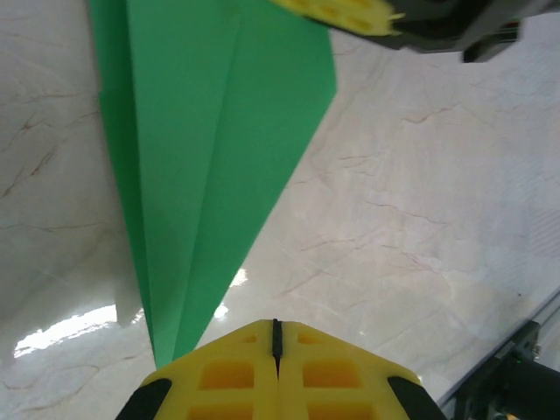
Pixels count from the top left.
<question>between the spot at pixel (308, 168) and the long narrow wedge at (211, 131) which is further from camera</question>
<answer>Farther: the spot at pixel (308, 168)</answer>
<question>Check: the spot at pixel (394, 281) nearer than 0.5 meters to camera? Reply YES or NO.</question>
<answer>YES</answer>
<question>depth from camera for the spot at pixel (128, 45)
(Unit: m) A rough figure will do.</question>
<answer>Depth: 0.10 meters.</answer>
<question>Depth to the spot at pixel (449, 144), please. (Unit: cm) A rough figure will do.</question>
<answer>It's roughly 23 centimeters from the lens.</answer>
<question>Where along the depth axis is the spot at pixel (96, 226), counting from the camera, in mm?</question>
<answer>107 millimeters.</answer>
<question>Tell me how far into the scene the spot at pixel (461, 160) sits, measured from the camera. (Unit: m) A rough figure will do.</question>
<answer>Estimated at 0.25 meters.</answer>
